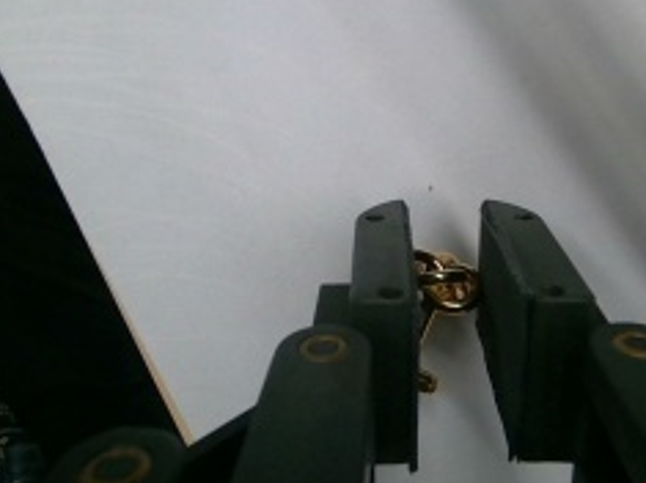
### Does the surface at column 628, row 75 appear deeper in the image than the surface at column 89, row 155? Reply YES or NO.
NO

### Can you tell how far the surface at column 573, row 146 is from the camera, in millimetres?
Approximately 111 mm

### The surface at column 603, row 240 is less than 65 mm from camera, true? Reply YES or NO.
NO

### Is it the surface at column 295, row 39 or the surface at column 204, row 467 that's farther from the camera?
The surface at column 295, row 39

### Guess how far the surface at column 235, row 382 is from the lens. I need it in millimetres.
Approximately 125 mm

